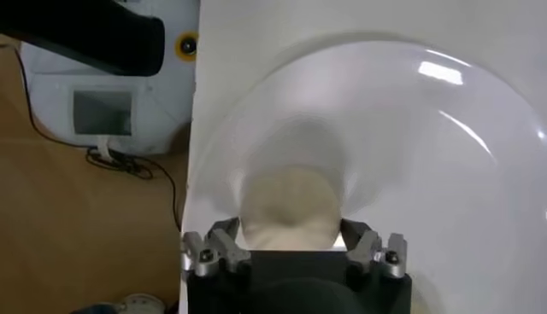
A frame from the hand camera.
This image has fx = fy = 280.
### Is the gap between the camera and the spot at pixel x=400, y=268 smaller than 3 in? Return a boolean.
false

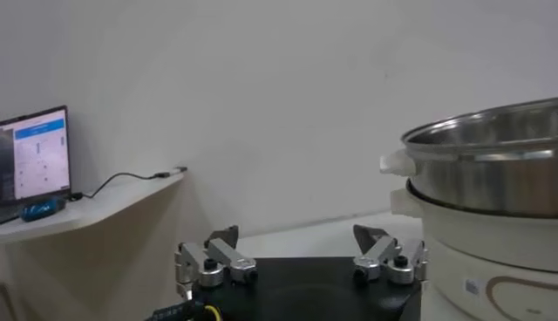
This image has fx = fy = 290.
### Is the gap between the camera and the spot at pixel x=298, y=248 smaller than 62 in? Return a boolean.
true

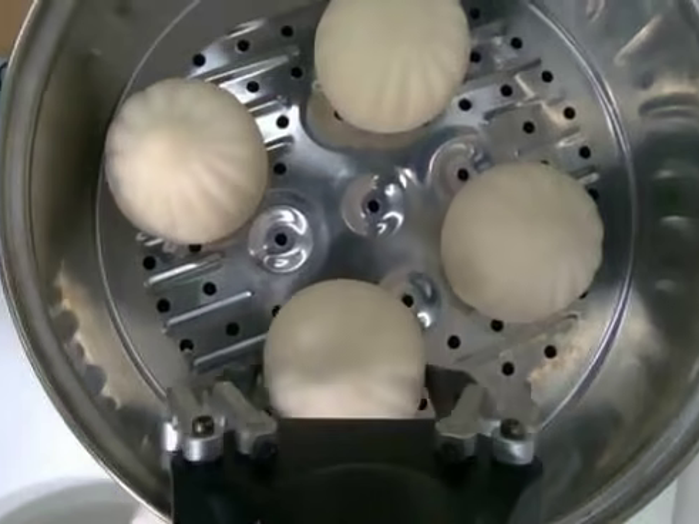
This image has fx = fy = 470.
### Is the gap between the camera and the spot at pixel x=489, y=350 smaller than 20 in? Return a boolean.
true

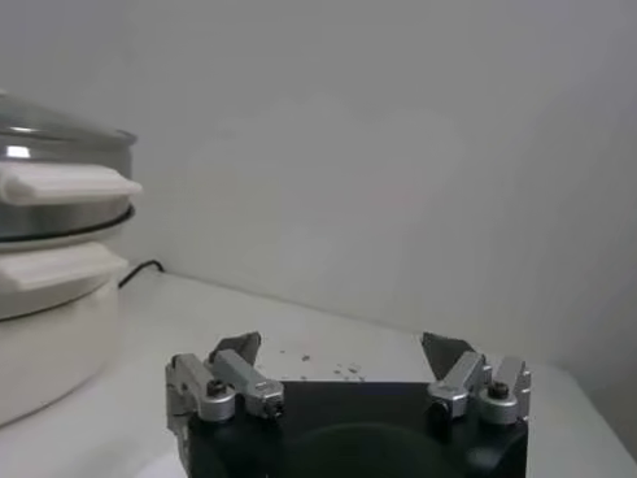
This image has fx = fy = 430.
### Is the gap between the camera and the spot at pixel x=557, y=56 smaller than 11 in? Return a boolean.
false

